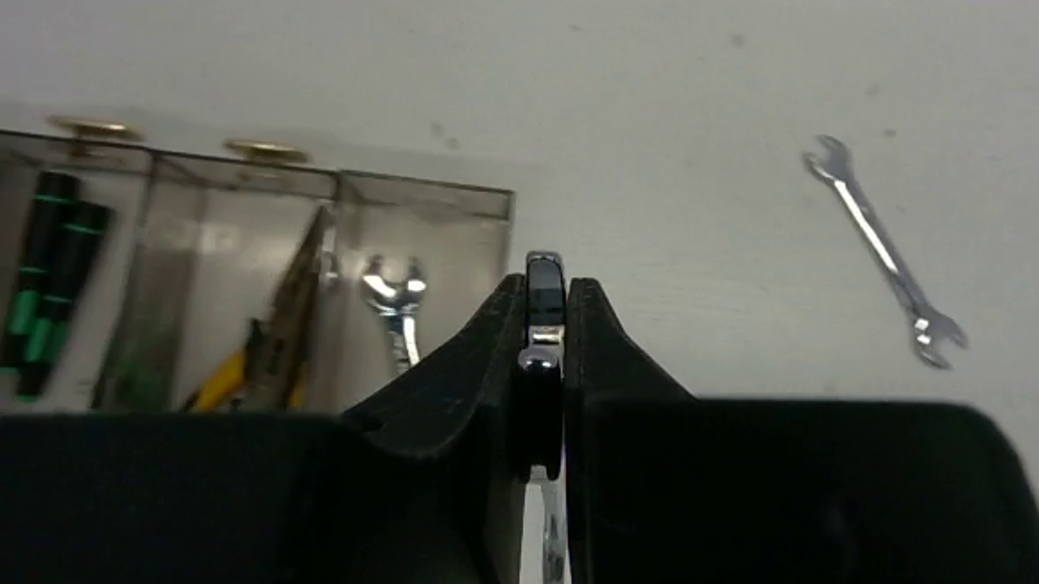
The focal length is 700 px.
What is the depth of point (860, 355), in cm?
39.0
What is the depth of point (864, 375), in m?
0.388
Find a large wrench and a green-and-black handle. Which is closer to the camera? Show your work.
Large wrench: at (934, 326), depth ≈ 39.6 cm
Green-and-black handle: at (58, 188), depth ≈ 33.1 cm
Compare the depths: 33.1 < 39.6
Closer: green-and-black handle
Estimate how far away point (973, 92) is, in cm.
42.4
